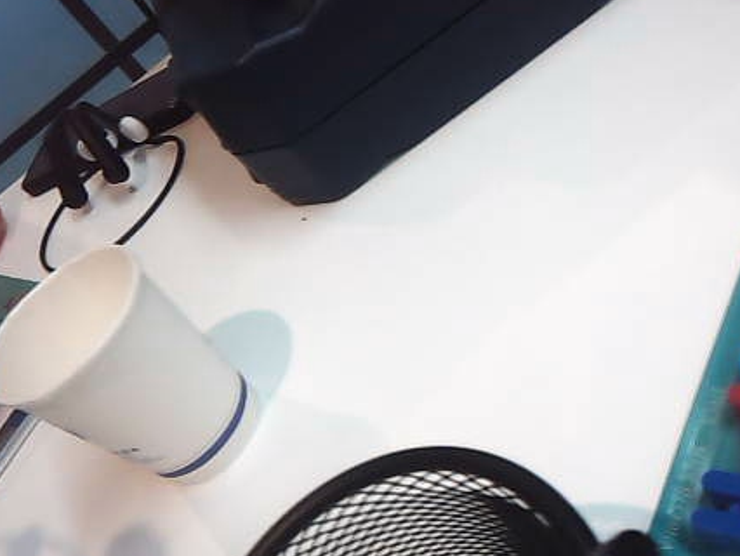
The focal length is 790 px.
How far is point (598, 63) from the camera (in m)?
0.39
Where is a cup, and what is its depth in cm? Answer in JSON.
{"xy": [98, 355], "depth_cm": 27.2}
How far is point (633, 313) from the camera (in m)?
0.29
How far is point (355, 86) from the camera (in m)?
0.38
